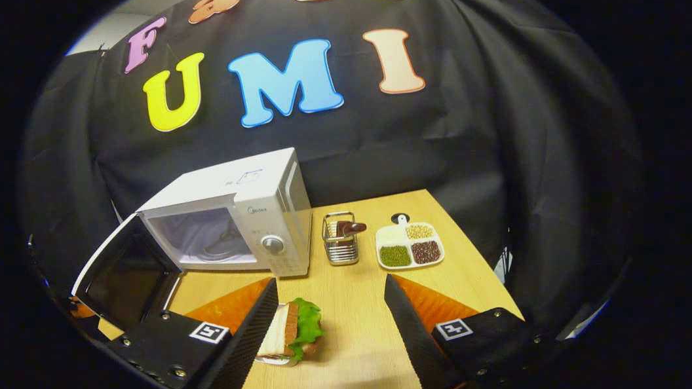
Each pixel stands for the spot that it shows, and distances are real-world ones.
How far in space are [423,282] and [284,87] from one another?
71.9 cm

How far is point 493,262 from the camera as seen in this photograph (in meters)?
0.779

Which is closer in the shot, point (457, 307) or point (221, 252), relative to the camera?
point (457, 307)

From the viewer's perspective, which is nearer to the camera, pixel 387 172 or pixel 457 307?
pixel 457 307

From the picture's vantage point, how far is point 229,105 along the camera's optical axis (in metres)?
0.560

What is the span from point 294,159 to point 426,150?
1.489 feet

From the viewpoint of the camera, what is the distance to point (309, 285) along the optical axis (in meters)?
0.427

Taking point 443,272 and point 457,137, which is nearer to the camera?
point 443,272

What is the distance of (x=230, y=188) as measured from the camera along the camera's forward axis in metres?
0.375

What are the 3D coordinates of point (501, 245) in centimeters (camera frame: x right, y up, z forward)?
(72.3, -26.5, 74.2)

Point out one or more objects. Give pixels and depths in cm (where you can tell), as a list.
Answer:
- open door (122, 275)
- sandwich (295, 330): 22.5 cm
- microwave (237, 212): 36.6 cm
- metal rack (341, 239)

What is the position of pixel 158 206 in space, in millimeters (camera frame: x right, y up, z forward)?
(-429, -35, 338)

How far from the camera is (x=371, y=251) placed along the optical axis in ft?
1.676

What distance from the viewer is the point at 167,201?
0.359 m

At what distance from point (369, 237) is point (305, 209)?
197mm

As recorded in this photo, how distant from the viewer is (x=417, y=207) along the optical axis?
654 millimetres

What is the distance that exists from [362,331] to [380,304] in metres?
0.076

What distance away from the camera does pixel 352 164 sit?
27.52 inches
